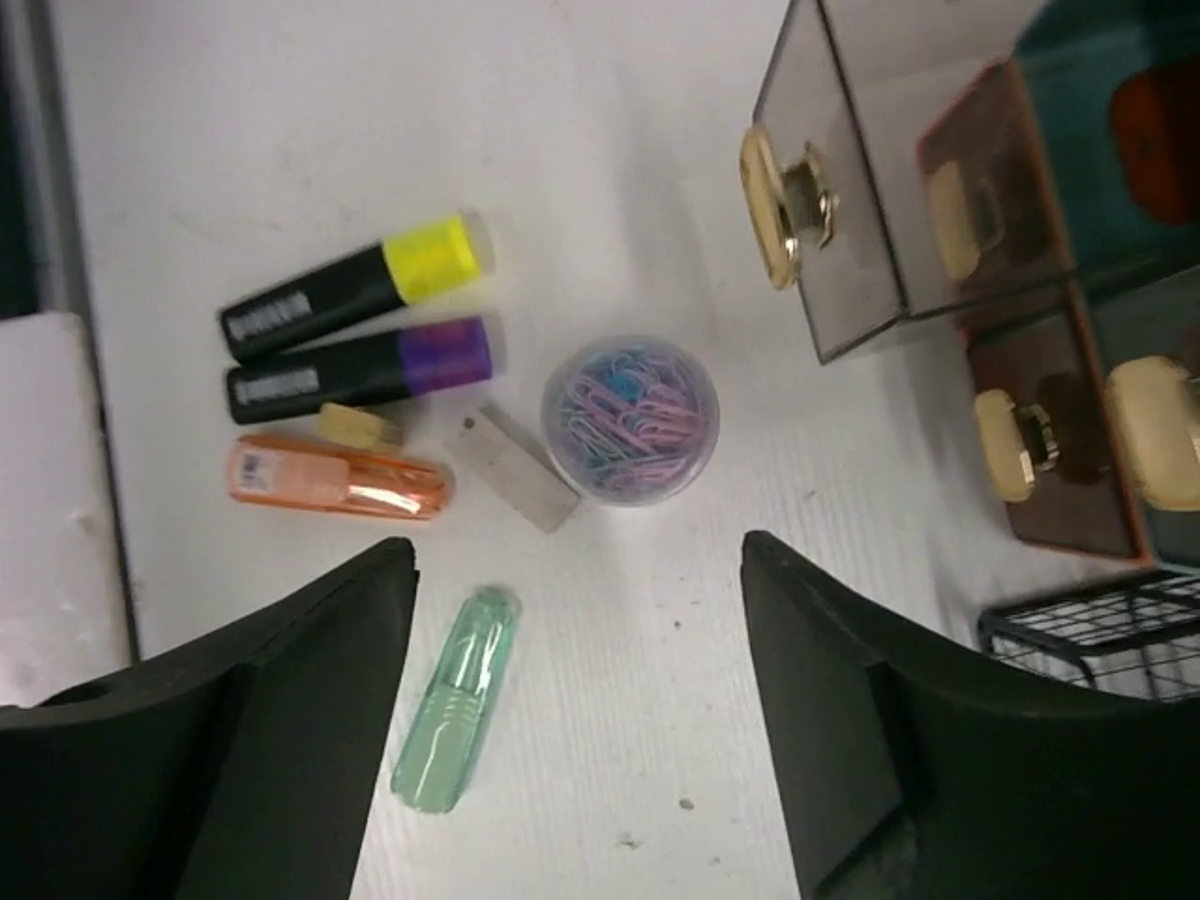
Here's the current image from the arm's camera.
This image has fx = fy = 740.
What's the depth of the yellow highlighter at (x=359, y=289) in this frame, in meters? The distance from the camera to the yellow highlighter at (x=359, y=289) is 0.286 meters.
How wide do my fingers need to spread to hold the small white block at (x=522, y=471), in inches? The real width of the small white block at (x=522, y=471) is roughly 0.7 inches.
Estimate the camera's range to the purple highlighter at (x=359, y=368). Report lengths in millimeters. The camera sees the purple highlighter at (x=359, y=368) at a depth of 284 millimeters.
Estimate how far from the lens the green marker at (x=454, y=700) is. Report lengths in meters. The green marker at (x=454, y=700) lies at roughly 0.281 meters from the camera.
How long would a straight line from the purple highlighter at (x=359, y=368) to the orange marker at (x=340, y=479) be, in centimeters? distance from the purple highlighter at (x=359, y=368) to the orange marker at (x=340, y=479) is roughly 4.3 centimeters
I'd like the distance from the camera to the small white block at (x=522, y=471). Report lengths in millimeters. The small white block at (x=522, y=471) appears at a camera distance of 286 millimeters.
